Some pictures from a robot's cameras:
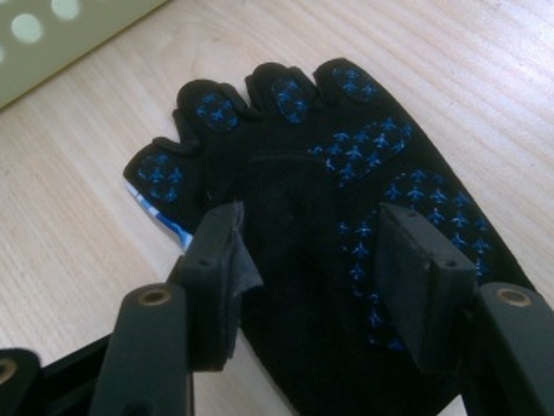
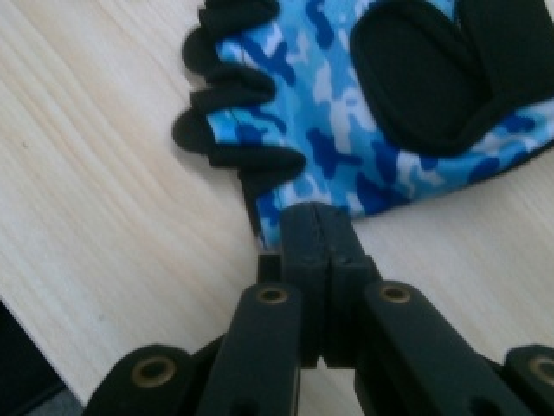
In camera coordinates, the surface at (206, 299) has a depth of 10.8 cm.
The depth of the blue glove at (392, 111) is 10.7 cm.
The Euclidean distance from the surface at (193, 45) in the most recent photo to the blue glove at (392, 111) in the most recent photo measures 6.2 cm.
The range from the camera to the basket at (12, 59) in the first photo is 12.5 cm.
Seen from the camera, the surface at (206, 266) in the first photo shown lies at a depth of 6.8 cm.
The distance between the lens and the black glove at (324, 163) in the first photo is 9.8 cm.
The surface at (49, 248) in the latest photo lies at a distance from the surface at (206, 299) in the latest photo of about 4.7 cm.
